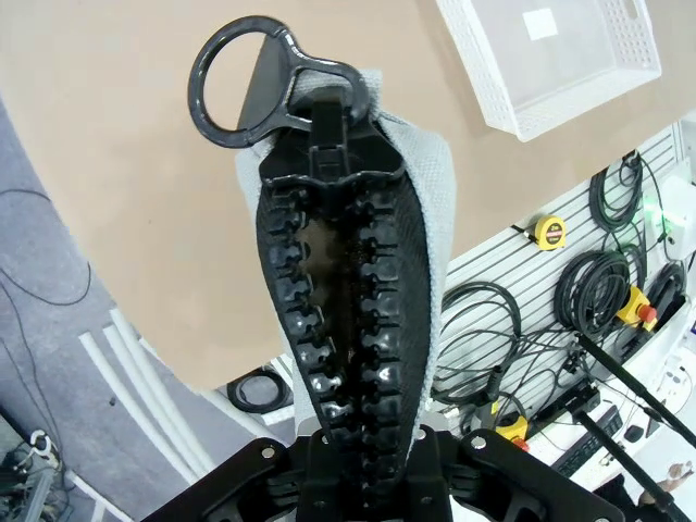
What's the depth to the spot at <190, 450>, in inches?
62.0 in
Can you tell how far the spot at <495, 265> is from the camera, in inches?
25.7 in
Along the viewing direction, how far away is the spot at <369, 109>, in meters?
0.107 m
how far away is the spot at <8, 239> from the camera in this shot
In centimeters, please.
108.0 cm
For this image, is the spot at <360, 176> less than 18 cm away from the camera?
Yes
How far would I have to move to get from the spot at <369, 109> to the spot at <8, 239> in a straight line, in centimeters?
161.3 cm
